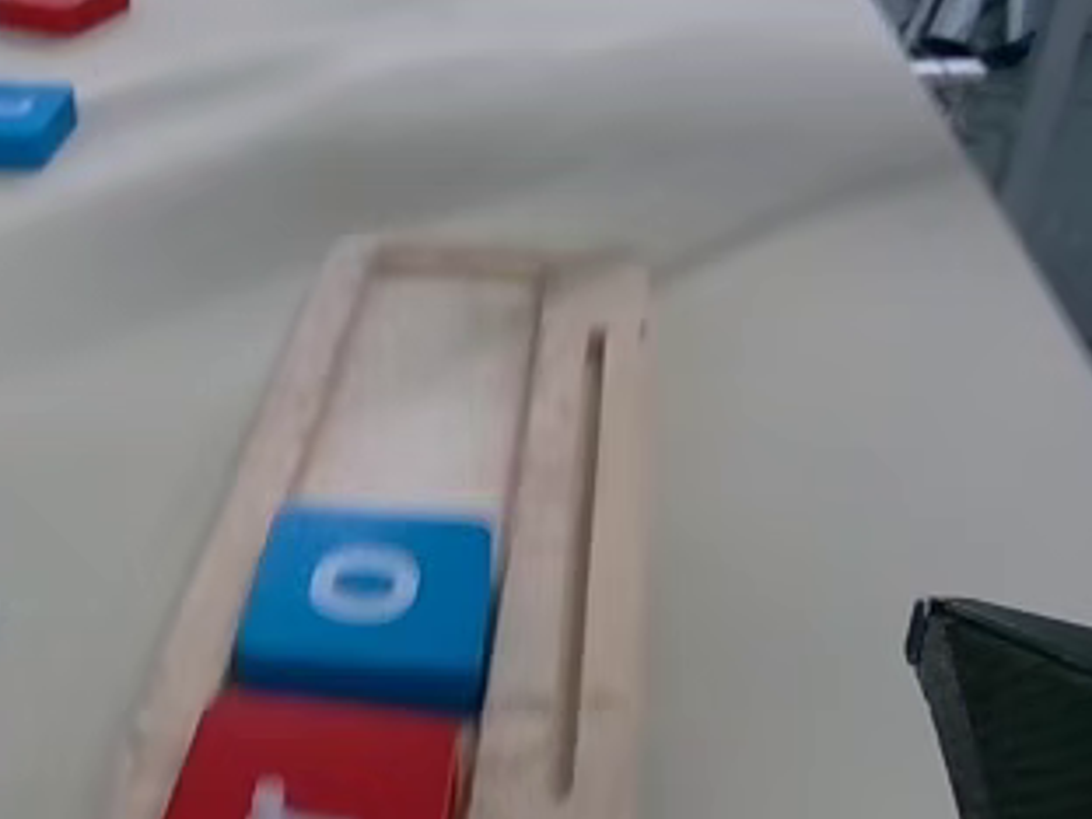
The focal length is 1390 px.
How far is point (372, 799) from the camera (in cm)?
14.9
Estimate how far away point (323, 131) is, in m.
0.320
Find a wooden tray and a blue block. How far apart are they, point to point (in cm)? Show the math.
Wooden tray: at (456, 376), depth: about 22.8 cm
Blue block: at (369, 603), depth: about 17.3 cm
Offset in the image plane: about 3.9 cm
Depth offset = 22.8 - 17.3 = 5.5 cm
Total distance = sqrt(offset in the image plane^2 + depth offset^2) = sqrt(3.9^2 + 5.5^2) = 6.7 cm
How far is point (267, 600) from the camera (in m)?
0.174
